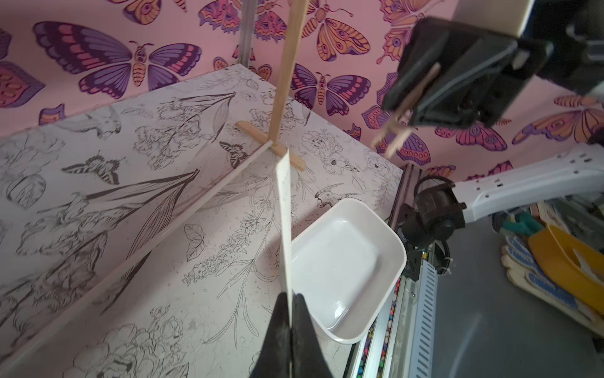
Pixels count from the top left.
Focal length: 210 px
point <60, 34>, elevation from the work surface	13.7 centimeters
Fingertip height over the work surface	28.1 centimeters
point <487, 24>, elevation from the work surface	37.4 centimeters
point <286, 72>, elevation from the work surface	19.7 centimeters
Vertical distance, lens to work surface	38.2 centimeters
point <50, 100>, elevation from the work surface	3.1 centimeters
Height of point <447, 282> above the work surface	0.0 centimeters
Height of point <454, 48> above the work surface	35.6 centimeters
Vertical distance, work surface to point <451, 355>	0.0 centimeters
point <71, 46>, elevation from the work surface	11.7 centimeters
